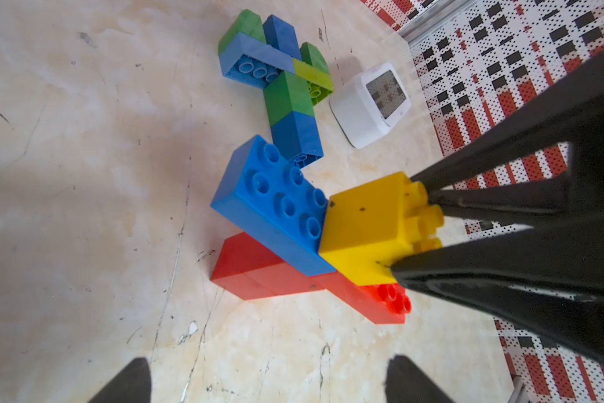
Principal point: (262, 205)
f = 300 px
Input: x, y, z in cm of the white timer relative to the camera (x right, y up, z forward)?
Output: (12.0, 11.1, 34.6)
